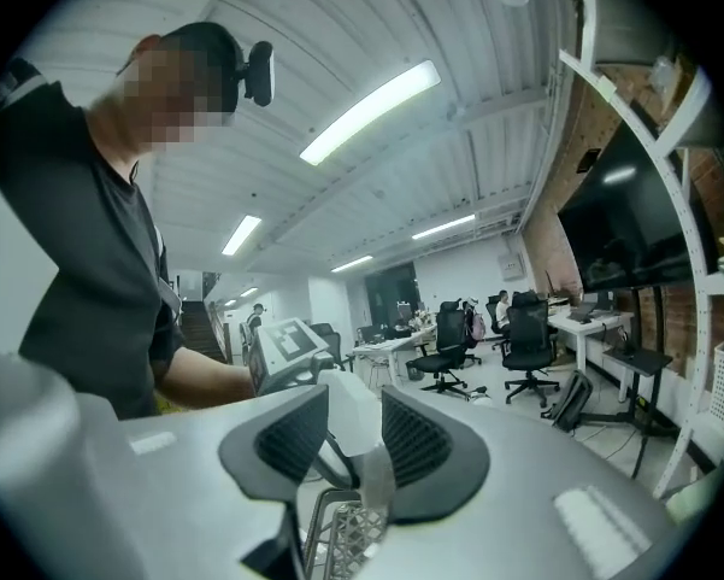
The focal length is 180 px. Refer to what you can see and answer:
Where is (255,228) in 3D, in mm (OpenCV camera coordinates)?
(-1784, -1058, 2729)

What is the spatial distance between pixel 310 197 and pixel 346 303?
3002mm

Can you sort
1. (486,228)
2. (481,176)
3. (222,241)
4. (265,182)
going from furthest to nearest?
(486,228), (222,241), (481,176), (265,182)

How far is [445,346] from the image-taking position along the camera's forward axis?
84.19 inches

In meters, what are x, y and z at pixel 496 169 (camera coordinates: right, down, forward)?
(1.975, -1.775, 2.046)

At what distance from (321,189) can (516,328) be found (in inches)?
118.22

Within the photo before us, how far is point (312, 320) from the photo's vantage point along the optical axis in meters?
4.110

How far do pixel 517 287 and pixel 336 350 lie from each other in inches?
166.00

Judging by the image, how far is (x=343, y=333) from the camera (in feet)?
15.016

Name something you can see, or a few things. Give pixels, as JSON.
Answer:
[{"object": "lid", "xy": [346, 421]}]

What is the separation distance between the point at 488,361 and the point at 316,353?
11.632 ft

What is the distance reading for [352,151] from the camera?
1.709 meters

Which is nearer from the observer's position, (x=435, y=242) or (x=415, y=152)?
(x=415, y=152)

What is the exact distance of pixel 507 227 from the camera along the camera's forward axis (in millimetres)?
3418

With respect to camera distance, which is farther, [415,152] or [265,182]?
[265,182]

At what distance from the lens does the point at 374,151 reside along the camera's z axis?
174.5 centimetres

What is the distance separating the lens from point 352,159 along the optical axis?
6.011ft

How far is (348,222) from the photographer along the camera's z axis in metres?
3.192
